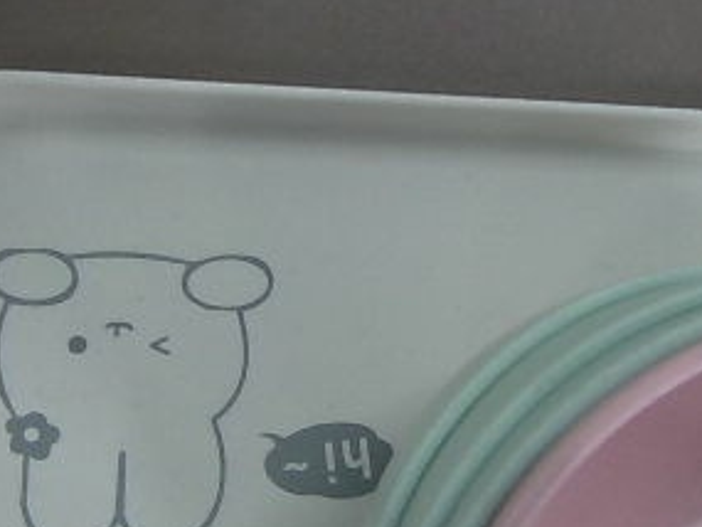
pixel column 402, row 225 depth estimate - 253 mm
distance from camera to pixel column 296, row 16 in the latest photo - 253 mm
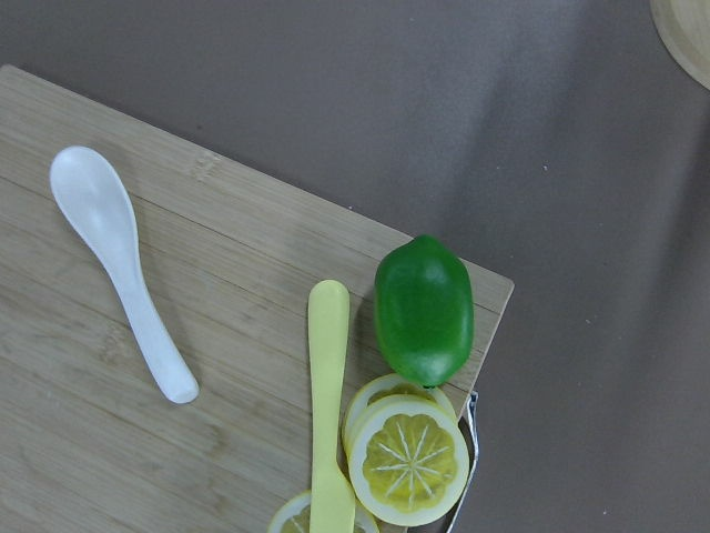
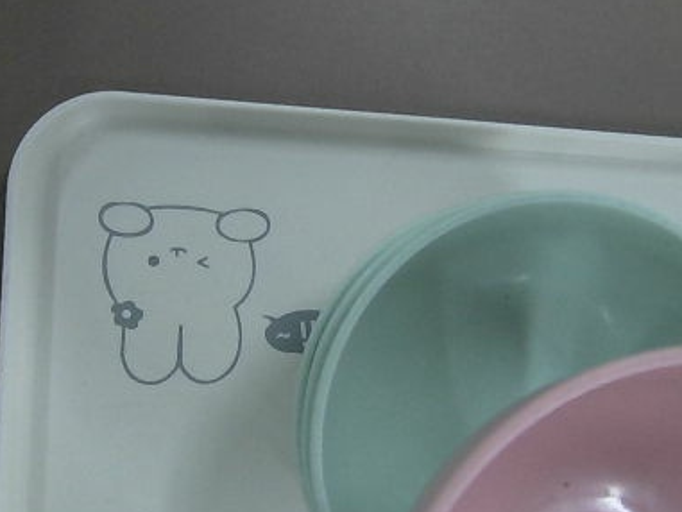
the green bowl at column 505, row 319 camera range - 287 mm
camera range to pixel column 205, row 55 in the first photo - 250 mm
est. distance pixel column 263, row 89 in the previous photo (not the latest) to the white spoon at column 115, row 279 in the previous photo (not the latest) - 143 mm
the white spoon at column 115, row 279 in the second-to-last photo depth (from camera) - 270 mm
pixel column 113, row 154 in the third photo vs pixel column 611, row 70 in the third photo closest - pixel column 113, row 154 in the third photo
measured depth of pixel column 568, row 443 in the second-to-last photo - 279 mm
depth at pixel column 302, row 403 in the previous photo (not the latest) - 271 mm
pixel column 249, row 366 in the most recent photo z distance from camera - 295 mm
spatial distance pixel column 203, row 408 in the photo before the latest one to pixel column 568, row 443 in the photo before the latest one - 198 mm
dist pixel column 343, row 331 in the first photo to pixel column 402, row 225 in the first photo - 27 mm
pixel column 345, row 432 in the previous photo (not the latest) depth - 259 mm
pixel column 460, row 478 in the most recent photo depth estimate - 175 mm
